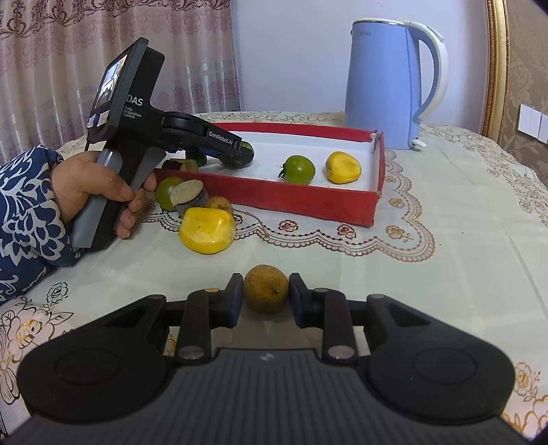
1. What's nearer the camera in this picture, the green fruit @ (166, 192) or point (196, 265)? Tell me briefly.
That would be point (196, 265).
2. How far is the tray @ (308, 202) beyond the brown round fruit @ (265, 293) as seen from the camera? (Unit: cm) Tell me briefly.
Something like 9.6 centimetres.
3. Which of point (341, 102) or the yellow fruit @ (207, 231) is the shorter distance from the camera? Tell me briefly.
The yellow fruit @ (207, 231), by the look of it.
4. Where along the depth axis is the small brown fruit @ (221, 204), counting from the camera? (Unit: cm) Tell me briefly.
The depth is 22.1 centimetres.
